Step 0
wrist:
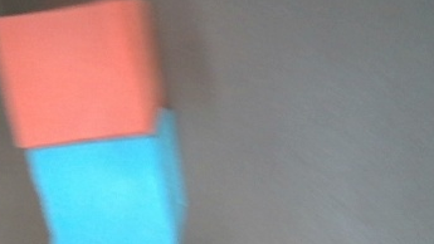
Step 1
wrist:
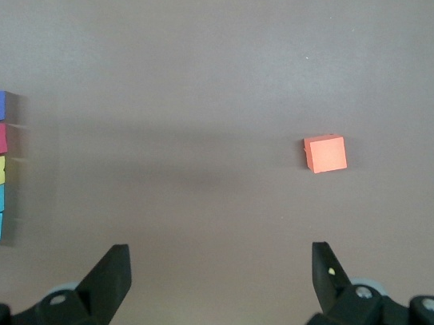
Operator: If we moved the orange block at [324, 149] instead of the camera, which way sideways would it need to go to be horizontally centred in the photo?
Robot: left
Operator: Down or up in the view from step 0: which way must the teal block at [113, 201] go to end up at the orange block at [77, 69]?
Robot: up
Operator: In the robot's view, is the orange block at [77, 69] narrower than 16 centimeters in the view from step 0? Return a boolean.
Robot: true
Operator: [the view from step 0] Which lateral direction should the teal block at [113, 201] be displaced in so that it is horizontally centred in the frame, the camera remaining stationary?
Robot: right
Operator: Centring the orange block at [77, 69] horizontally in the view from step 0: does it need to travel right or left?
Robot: right
